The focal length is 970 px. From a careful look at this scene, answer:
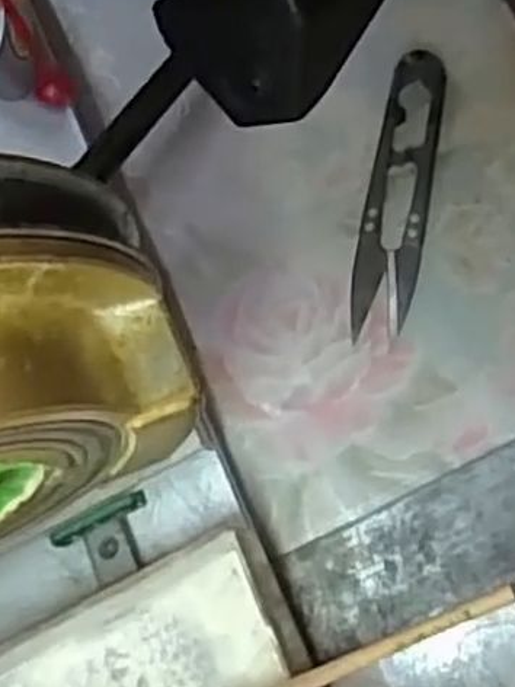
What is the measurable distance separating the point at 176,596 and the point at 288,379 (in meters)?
0.074

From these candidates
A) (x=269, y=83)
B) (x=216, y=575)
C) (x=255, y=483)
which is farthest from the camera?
(x=255, y=483)

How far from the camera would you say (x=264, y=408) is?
32.6 cm

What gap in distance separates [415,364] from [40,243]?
0.605 ft

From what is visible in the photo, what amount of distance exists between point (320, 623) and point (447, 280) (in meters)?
0.113

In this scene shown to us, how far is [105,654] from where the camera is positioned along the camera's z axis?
0.985ft

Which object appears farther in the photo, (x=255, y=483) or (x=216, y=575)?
(x=255, y=483)

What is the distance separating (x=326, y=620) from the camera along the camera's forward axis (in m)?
0.307

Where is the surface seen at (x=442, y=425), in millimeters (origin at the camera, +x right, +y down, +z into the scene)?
(60, 26, 314)

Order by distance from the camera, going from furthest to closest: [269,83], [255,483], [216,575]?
[255,483] → [216,575] → [269,83]

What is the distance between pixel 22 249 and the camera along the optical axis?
15.5 cm

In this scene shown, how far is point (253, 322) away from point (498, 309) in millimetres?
82

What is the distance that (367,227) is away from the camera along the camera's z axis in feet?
1.069

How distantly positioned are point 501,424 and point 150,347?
157 millimetres

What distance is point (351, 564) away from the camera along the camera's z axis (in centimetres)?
30.9

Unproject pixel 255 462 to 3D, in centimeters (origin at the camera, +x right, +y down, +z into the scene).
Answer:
(0.0, 3.7, 32.5)

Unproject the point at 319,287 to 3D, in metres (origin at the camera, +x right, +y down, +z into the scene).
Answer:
(0.021, -0.019, 0.329)

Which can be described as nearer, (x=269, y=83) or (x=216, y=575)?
(x=269, y=83)

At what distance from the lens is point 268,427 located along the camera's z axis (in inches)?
12.80

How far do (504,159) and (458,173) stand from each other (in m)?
0.017

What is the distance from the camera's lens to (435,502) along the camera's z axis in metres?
0.307

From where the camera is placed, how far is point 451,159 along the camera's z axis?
32.9 cm
